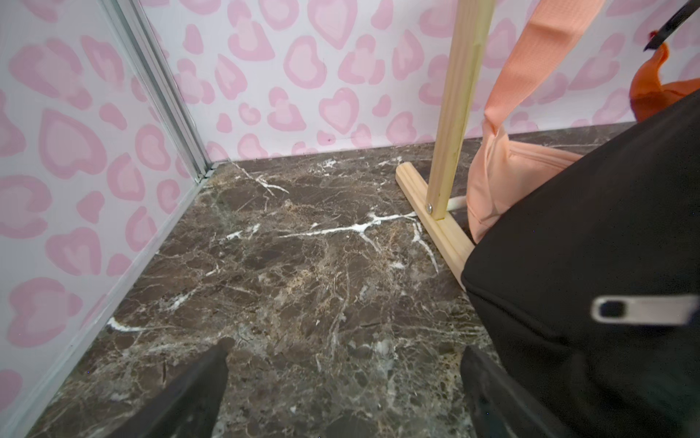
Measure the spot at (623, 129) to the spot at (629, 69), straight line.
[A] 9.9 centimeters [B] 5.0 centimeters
A
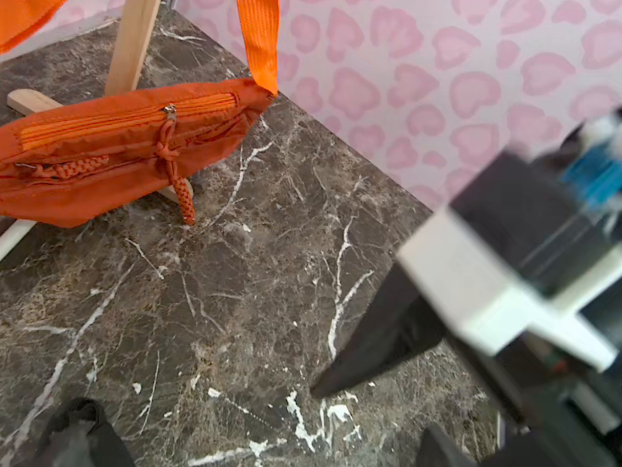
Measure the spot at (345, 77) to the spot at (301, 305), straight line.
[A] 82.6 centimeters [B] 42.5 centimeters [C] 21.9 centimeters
B
